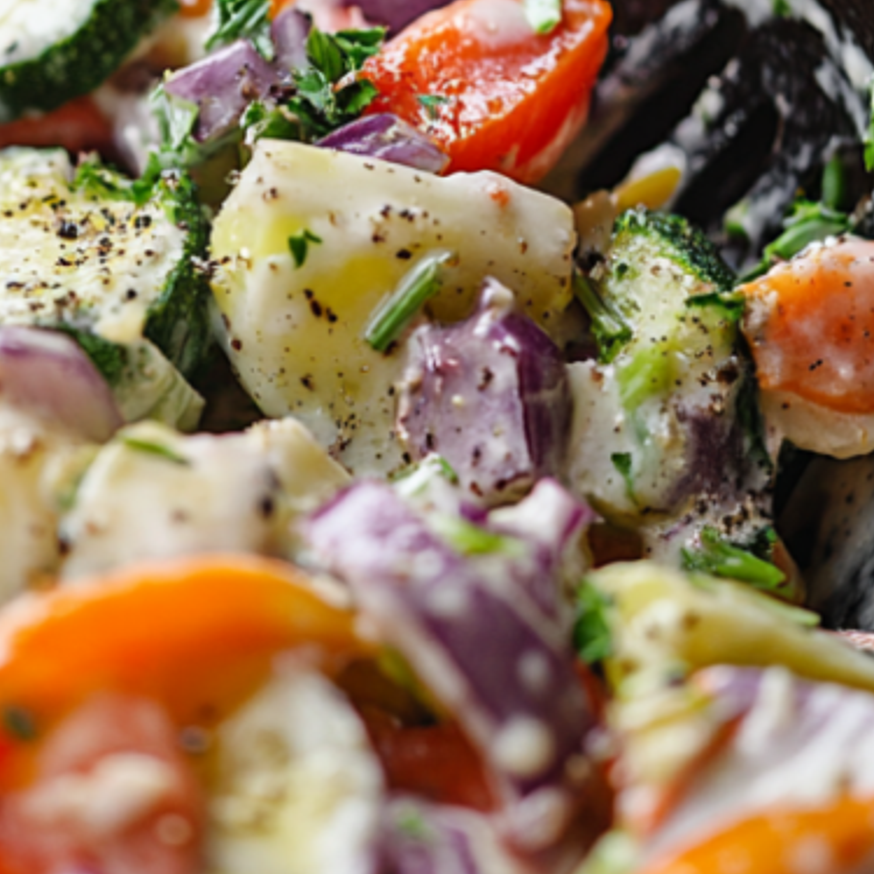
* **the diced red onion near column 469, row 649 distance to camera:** 17.2 cm
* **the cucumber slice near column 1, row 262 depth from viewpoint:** 21.4 cm
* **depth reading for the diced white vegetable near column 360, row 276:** 20.6 cm
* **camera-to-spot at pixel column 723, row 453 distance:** 21.0 cm
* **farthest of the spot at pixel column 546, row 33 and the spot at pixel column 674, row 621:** the spot at pixel column 546, row 33
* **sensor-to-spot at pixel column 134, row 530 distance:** 17.8 cm
